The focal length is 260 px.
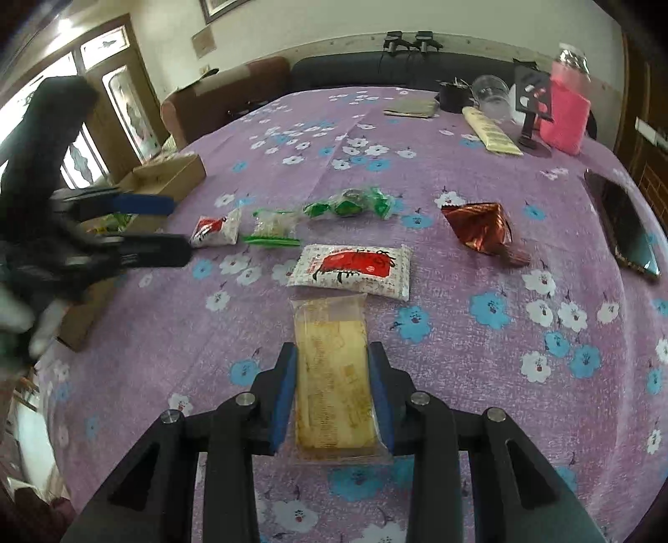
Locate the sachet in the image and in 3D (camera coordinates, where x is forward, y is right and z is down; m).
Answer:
[350, 272], at (0.148, 0.010, -0.006)

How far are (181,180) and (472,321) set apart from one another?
0.356 metres

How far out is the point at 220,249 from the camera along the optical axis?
0.204 m

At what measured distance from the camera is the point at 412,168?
0.231m

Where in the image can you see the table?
(542, 396)

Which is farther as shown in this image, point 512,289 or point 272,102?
point 272,102

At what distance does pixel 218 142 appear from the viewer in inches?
16.23

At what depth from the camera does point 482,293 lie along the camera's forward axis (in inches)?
5.32

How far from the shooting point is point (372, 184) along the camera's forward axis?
223mm

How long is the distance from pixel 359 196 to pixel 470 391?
0.153 meters

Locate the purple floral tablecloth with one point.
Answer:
(459,355)

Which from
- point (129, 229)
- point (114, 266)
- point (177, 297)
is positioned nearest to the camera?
point (114, 266)

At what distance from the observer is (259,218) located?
0.624 ft

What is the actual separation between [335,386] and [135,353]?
0.161 m

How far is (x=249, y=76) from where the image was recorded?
1160 millimetres

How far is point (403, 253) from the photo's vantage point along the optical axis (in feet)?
0.517

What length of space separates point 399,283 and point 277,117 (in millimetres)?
497

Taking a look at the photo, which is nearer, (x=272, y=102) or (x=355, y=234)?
(x=355, y=234)

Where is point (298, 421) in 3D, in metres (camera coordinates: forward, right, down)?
(0.098, -0.015, 0.059)

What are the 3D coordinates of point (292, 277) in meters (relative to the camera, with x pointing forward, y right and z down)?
(0.167, -0.027, -0.004)

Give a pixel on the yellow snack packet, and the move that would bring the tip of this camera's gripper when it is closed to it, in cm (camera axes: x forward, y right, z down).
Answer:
(331, 376), offset (-1.9, -0.2, 0.5)
